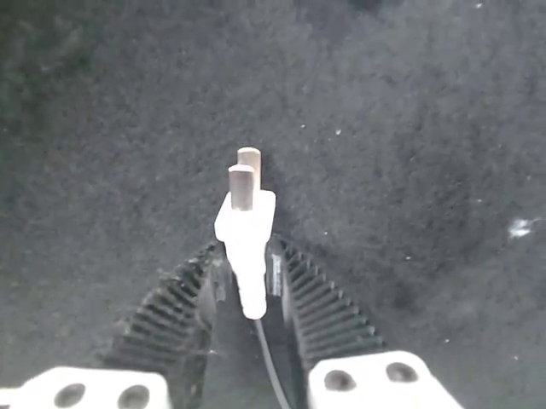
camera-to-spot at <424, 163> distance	11.8 cm
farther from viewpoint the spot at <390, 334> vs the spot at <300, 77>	The spot at <390, 334>
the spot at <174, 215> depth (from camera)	11.5 cm
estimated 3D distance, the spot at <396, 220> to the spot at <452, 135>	3.0 cm
